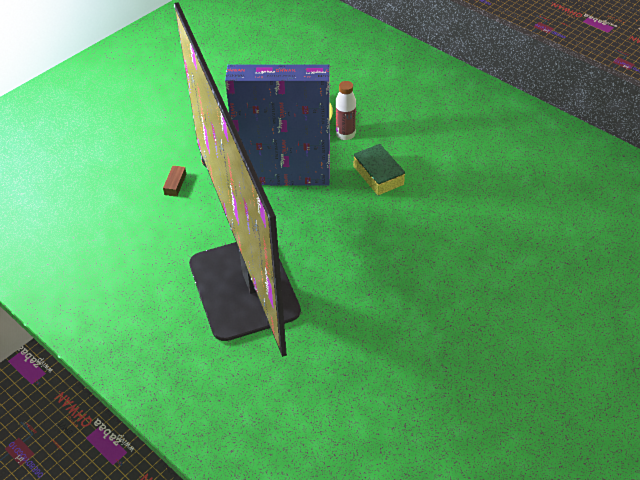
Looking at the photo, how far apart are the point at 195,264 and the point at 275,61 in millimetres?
672

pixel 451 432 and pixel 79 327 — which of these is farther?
pixel 79 327

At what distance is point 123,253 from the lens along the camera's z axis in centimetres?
166.1

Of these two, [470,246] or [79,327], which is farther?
[470,246]

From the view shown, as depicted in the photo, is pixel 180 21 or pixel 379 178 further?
pixel 379 178

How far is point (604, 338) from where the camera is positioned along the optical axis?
1512 millimetres

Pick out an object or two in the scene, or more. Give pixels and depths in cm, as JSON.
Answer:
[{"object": "bottle", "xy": [345, 111], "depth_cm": 181.1}, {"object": "sponge", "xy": [379, 169], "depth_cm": 175.4}]

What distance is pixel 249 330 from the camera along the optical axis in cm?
152.2

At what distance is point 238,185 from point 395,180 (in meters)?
0.558

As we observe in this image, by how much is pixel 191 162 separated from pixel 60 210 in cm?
29.6

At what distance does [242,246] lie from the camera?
1421 millimetres

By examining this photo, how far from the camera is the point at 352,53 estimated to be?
208.5cm

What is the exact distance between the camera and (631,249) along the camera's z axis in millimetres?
1650

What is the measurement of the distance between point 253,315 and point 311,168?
365 millimetres

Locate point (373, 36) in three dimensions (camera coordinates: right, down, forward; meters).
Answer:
(0.137, -0.520, 2.131)

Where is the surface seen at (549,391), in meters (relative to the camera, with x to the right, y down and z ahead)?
(0.397, 0.262, 1.441)

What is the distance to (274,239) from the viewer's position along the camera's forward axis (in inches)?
44.01

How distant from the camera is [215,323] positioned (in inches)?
60.37
